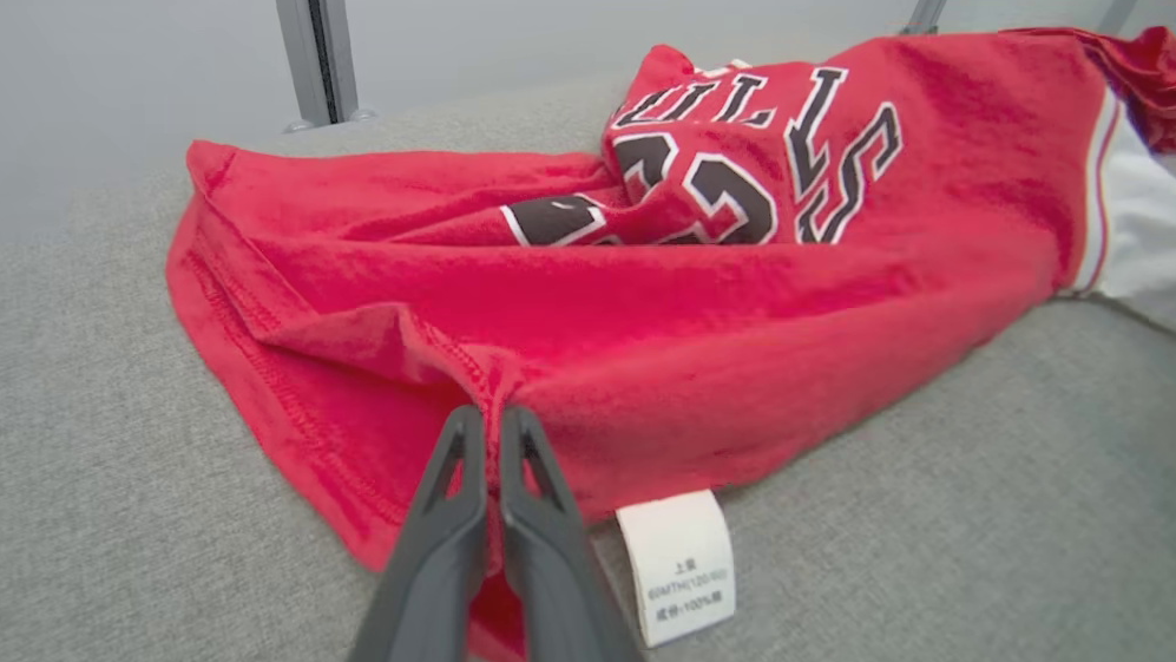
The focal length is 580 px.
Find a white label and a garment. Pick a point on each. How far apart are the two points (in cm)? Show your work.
White label: pixel (677, 539), depth ≈ 13.2 cm
Garment: pixel (698, 288), depth ≈ 18.2 cm
Gap across the image ≈ 6.9 cm
Depth gap = 18.2 − 13.2 = 5.0 cm
Total distance = √(gap across the image² + depth gap²) = √(6.9² + 5.0²) = 8.5 cm
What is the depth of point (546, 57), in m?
0.698
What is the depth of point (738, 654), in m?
0.133
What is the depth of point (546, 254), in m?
0.185
